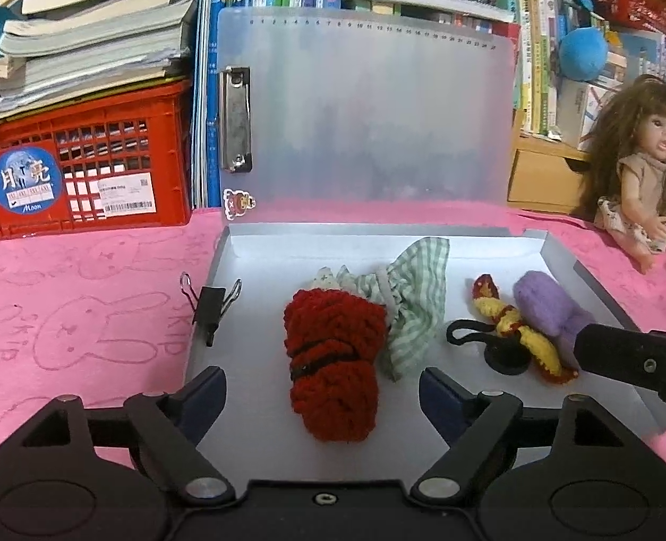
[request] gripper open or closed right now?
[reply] Open
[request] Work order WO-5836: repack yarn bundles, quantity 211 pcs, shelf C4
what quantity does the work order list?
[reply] 211 pcs
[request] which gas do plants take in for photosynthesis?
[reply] Carbon dioxide
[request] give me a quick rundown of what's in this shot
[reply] A black gripper faces a shallow open box of soft items on a pink cloth, with a crate of papers, books and a doll in the background.
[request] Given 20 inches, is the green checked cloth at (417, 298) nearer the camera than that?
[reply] yes
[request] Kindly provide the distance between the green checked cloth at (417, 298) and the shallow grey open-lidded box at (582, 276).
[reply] around 7.5 inches
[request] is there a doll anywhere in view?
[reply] Yes, on the right
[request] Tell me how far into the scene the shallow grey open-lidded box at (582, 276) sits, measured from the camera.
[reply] around 11.8 inches
